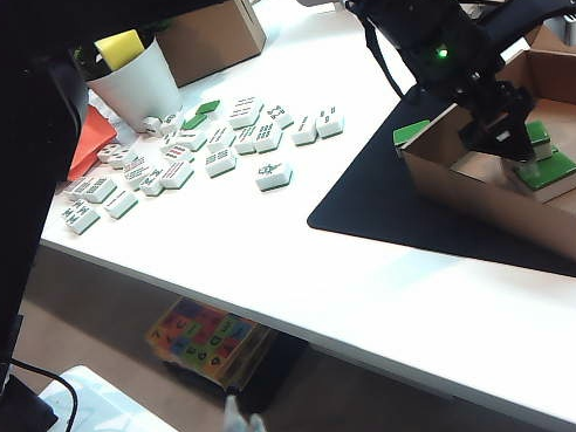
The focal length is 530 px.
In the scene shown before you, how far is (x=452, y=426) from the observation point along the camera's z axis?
1196 mm

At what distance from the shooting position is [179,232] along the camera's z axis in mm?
729

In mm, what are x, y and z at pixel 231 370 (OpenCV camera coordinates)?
(-146, 398, 1366)

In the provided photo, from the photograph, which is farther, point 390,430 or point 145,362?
point 145,362

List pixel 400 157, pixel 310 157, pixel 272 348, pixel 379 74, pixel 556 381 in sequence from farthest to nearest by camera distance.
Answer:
1. pixel 272 348
2. pixel 379 74
3. pixel 310 157
4. pixel 400 157
5. pixel 556 381

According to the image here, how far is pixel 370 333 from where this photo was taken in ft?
1.52

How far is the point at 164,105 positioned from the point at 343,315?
27.58 inches

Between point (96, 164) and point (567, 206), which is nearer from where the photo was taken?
point (567, 206)

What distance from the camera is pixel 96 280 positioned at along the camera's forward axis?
7.425 feet

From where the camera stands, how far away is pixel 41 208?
0.42 meters

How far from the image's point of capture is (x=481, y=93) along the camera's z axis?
417 millimetres

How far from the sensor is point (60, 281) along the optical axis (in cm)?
239.5

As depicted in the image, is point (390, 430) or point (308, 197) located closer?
point (308, 197)

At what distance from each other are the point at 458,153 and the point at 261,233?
0.800 feet

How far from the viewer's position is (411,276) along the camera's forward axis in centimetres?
49.1

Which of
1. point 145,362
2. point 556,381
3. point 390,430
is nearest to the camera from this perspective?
point 556,381

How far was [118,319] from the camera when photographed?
2.00m

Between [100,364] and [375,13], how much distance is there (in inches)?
68.49

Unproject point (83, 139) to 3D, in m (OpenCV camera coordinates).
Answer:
(-0.394, -0.147, 1.039)

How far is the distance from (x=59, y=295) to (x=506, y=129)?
2240 mm

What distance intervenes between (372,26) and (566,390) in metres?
0.30

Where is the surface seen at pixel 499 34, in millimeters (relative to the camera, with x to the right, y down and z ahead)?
(164, -141, 415)

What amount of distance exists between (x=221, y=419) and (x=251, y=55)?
3.123 ft
